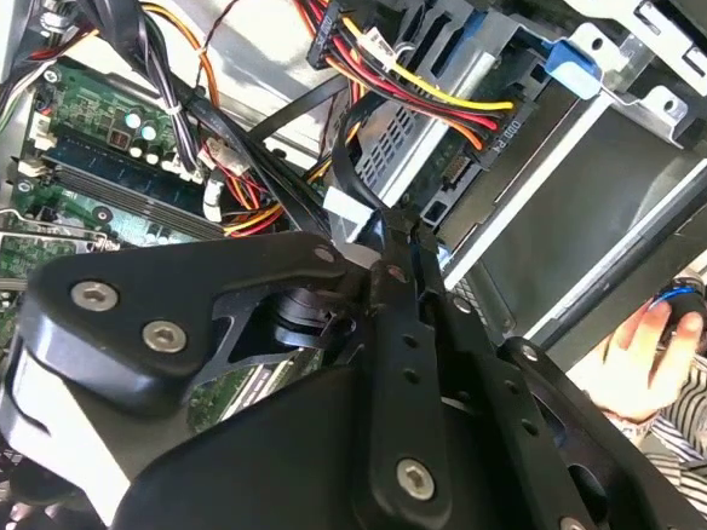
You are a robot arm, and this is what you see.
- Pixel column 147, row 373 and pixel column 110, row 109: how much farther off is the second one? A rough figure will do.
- 8 in
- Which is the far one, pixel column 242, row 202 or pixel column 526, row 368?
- Pixel column 242, row 202
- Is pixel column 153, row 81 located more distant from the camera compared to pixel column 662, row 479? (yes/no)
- Yes
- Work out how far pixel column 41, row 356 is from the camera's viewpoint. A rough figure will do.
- 3 in
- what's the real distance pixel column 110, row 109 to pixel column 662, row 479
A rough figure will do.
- 12 in
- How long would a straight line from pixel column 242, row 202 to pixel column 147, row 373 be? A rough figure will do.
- 8 in
